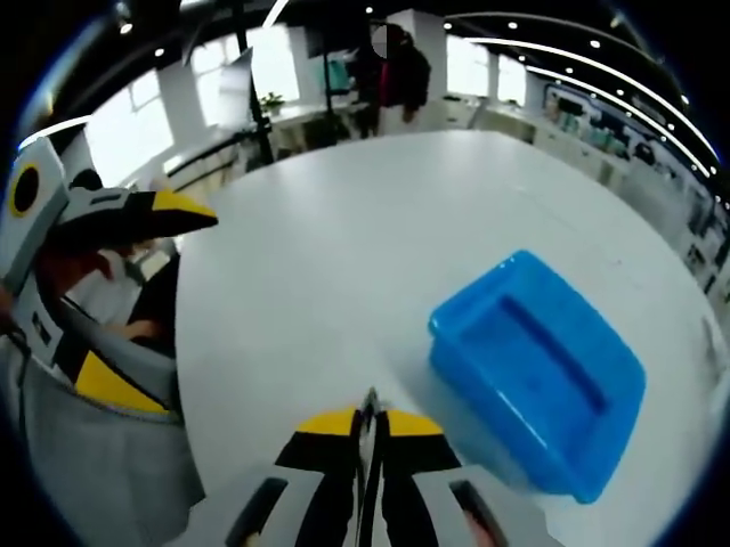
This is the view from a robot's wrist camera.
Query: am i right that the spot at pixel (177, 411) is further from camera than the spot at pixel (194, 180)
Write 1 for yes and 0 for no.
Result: 0
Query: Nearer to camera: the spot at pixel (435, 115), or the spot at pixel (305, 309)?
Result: The spot at pixel (305, 309) is nearer the lens.
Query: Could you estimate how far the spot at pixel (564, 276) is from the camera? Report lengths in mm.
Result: Its depth is about 226 mm.
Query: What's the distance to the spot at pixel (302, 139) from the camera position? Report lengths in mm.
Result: Around 2132 mm.
